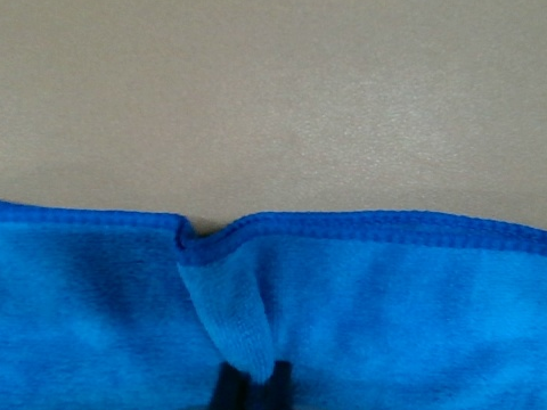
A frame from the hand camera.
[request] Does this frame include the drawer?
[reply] nope
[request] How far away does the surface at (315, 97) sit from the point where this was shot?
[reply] Around 0.150m.
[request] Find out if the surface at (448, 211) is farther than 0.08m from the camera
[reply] yep
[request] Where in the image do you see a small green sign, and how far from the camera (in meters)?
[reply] The camera can't see the small green sign from here.
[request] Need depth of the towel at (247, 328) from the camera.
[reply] Roughly 0.141m from the viewpoint.
